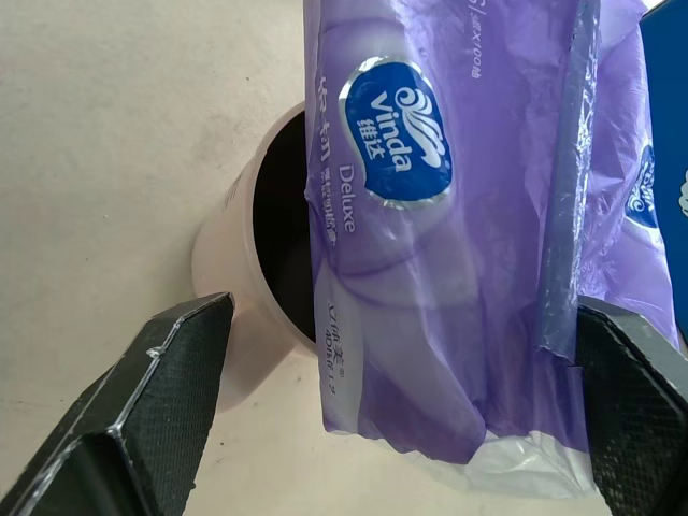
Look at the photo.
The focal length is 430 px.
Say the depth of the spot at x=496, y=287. 86mm
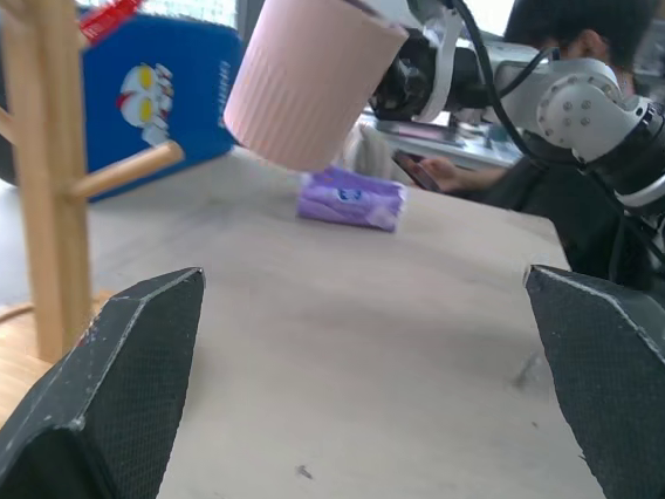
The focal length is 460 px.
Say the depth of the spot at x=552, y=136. 352mm
